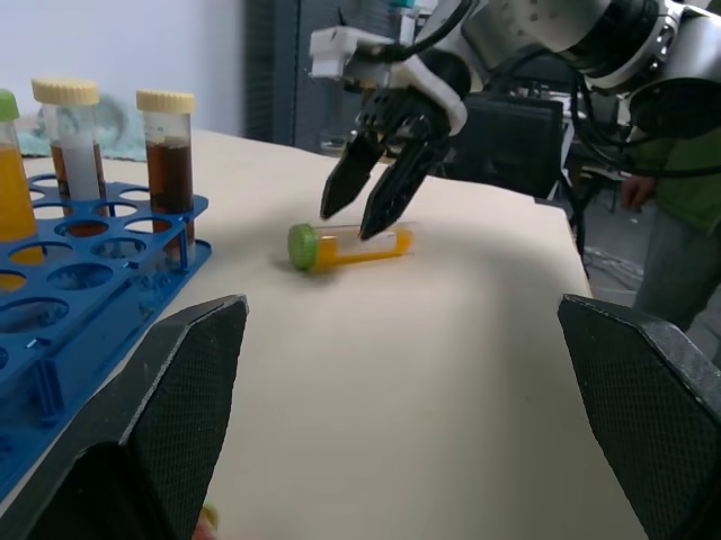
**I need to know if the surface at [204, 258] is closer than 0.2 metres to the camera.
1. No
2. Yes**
1

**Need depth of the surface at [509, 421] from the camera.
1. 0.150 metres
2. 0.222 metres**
2

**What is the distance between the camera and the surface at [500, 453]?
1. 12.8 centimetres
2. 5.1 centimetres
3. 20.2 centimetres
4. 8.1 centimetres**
3

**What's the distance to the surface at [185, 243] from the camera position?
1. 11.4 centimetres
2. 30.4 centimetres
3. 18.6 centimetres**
2

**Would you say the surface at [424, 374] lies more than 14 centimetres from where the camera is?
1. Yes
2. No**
1

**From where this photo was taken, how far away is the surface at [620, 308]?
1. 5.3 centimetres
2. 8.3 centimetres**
2

